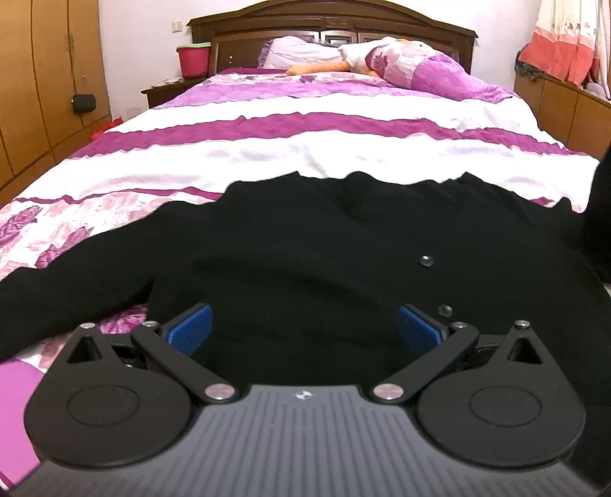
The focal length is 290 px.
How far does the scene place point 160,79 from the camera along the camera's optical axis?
1.834 m

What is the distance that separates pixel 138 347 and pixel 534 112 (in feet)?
8.266

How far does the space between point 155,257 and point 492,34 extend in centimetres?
260.6

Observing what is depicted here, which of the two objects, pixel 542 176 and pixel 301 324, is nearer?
pixel 301 324

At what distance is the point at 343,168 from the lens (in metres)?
0.366

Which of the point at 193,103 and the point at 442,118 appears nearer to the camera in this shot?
the point at 442,118

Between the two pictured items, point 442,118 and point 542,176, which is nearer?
point 542,176

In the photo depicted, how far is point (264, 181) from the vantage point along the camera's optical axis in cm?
34.3

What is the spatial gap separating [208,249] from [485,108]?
2.726 feet

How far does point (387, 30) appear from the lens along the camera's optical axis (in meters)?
1.558

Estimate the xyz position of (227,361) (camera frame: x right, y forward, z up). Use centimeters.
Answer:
(-4.9, 16.4, -7.6)

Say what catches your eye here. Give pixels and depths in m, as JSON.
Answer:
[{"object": "stuffed toy", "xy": [356, 53], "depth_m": 1.239}, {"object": "red bucket", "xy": [194, 61], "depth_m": 1.578}, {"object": "black buttoned cardigan", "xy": [306, 252], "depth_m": 0.234}]

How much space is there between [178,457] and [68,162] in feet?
2.635

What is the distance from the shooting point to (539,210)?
0.960ft

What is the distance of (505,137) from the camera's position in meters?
0.505

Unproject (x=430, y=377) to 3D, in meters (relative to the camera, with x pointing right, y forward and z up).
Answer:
(0.033, 0.064, -0.036)

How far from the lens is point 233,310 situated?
194 millimetres

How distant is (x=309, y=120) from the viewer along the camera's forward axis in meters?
0.566
